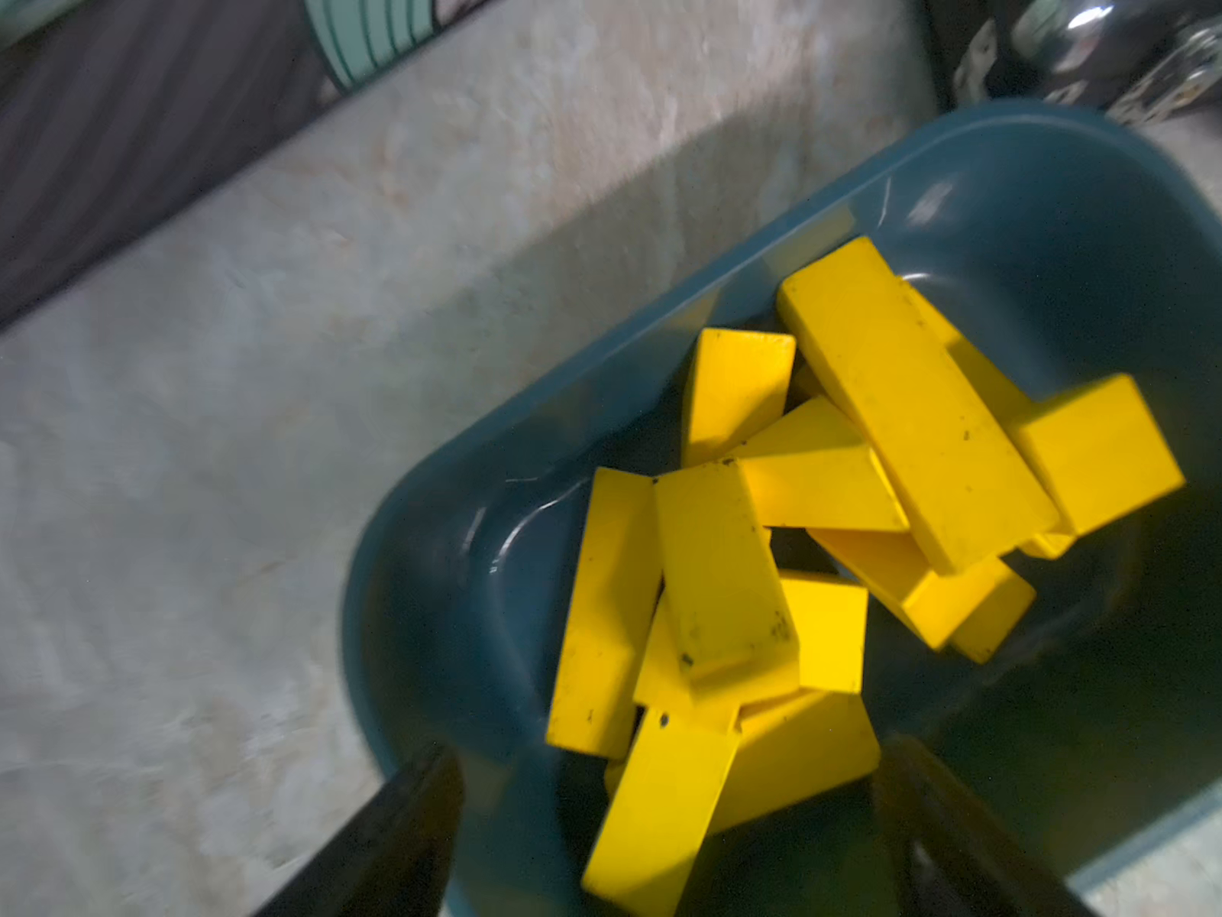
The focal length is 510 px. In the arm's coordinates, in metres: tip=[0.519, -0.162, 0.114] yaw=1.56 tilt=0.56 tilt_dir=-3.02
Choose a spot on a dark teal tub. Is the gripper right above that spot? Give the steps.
Dark teal tub: pixel (1208, 635)
Where the gripper would land: (681, 682)
Offset right in the image ≈ 0.153 m
Offset up in the image ≈ 0.008 m
Image right, in the arm's axes = (cos(yaw), sin(yaw)) = (cos(1.56), sin(1.56)) = (0.011, 1.000)
Image up, in the arm's axes = (-sin(yaw), cos(yaw)) = (-1.000, 0.011)
Move = offset right · image right + offset up · image up = 0.153 · (0.011, 1.000) + 0.008 · (-1.000, 0.011) = (-0.006, 0.153) m
Target = tip + move = (0.519, -0.162) + (-0.006, 0.153) = (0.513, -0.009) m
Distance to move = √((-0.006)² + 0.153²) = 0.153 m
Lined up (within 0.02 m)? 0.153 ≥ 0.02, so no
